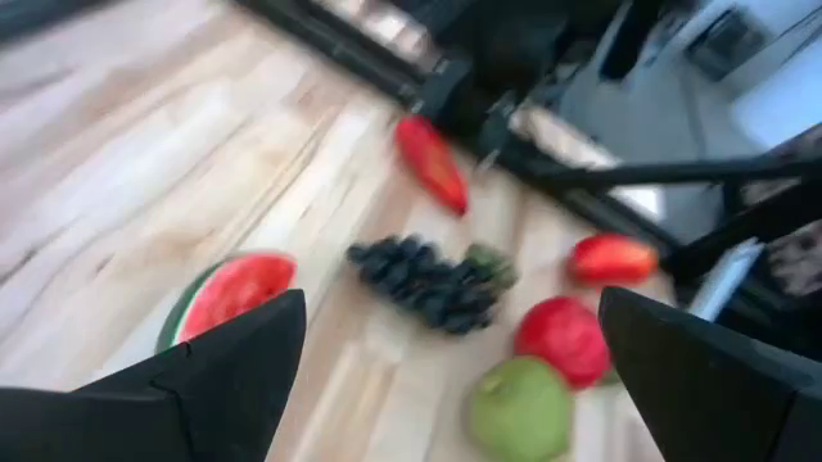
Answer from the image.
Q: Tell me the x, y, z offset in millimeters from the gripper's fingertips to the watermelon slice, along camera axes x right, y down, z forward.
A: (-127, 13, 181)
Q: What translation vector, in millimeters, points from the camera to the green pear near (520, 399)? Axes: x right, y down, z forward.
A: (76, 119, 298)
